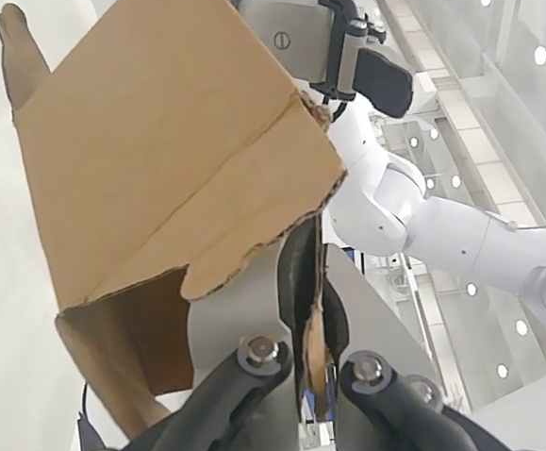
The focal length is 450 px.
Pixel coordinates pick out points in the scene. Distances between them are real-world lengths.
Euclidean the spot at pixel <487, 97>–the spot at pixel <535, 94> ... 84 cm
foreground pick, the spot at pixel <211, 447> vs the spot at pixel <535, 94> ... the spot at pixel <211, 447>
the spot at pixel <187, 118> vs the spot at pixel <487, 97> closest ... the spot at pixel <187, 118>
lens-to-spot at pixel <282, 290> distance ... 11 cm
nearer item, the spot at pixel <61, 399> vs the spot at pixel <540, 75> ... the spot at pixel <61, 399>
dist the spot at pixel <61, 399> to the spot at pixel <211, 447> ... 35 cm
